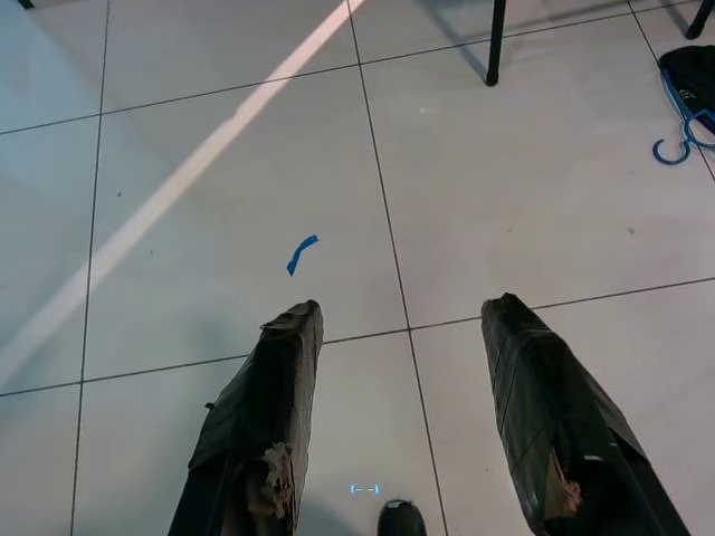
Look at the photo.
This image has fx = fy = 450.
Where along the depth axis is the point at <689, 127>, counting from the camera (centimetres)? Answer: around 76.2 centimeters
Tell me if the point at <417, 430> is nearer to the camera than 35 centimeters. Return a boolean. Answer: false
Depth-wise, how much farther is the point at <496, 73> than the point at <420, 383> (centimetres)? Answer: around 15.0 centimeters
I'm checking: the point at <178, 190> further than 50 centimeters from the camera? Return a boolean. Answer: true
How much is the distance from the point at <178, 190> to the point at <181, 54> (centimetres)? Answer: around 30.7 centimeters
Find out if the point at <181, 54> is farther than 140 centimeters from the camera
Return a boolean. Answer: false
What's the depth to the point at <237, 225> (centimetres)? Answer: around 78.6 centimeters
